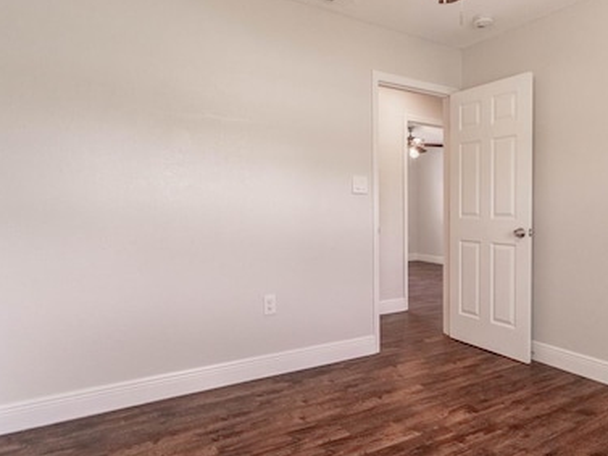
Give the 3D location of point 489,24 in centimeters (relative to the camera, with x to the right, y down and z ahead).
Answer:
(141, -154, 298)

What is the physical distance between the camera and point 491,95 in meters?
3.05

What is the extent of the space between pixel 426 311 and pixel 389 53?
8.75 ft

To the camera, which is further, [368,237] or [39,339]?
[368,237]

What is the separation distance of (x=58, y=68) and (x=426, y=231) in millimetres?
7129

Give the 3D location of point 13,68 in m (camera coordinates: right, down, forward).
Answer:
(-1.40, -0.79, 2.32)

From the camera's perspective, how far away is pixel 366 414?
2.27m

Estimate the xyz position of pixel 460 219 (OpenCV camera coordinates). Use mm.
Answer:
(1320, -68, 3366)

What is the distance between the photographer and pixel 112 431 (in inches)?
90.7

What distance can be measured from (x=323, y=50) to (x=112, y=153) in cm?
153

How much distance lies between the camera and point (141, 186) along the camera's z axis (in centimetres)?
255

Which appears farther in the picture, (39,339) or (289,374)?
(289,374)

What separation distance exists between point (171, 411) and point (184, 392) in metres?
0.20

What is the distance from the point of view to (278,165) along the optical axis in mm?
2887

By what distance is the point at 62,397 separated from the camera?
2432mm

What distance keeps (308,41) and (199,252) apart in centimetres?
160

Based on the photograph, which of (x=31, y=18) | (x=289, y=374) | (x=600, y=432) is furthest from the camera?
(x=289, y=374)

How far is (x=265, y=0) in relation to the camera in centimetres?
281

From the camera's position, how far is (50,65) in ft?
7.80

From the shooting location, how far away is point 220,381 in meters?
2.76

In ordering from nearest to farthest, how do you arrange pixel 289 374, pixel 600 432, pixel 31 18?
pixel 600 432 < pixel 31 18 < pixel 289 374

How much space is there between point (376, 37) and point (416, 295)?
328 cm
